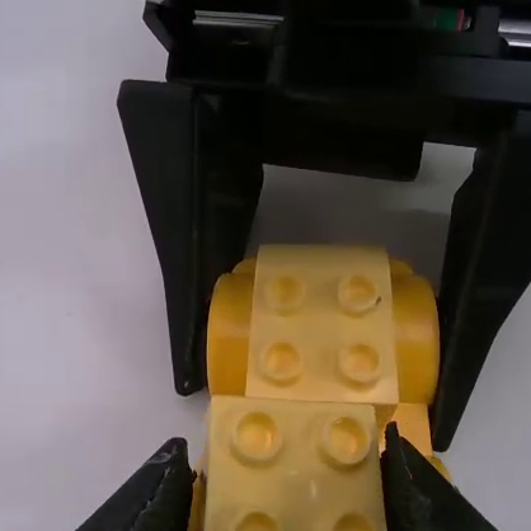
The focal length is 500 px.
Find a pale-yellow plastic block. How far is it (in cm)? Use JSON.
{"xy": [295, 497], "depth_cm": 8.7}
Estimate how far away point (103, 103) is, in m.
0.21
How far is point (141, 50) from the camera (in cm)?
22.9
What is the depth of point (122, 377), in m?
0.15
